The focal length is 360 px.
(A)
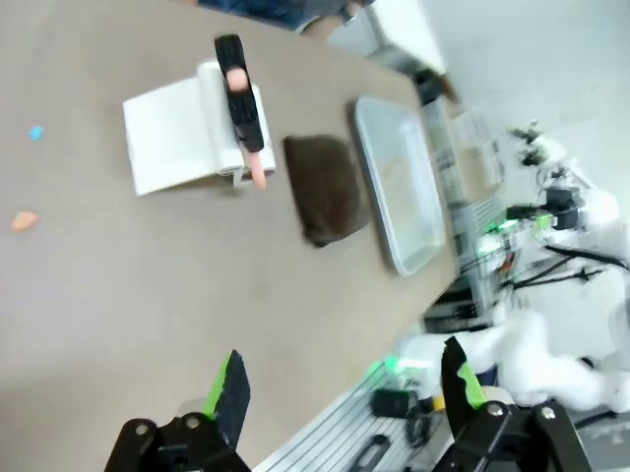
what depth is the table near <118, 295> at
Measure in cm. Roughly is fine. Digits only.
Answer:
29
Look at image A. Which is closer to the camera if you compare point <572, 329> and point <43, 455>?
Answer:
point <43, 455>
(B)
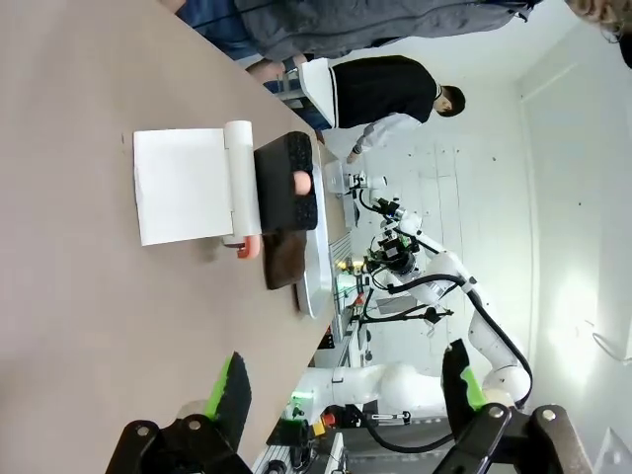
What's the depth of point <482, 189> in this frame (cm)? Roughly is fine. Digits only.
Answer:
344
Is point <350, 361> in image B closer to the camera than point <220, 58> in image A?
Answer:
No
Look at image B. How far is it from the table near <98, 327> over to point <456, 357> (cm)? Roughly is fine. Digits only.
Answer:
24
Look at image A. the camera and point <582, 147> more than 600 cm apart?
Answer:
No
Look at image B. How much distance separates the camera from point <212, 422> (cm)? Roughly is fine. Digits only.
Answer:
9
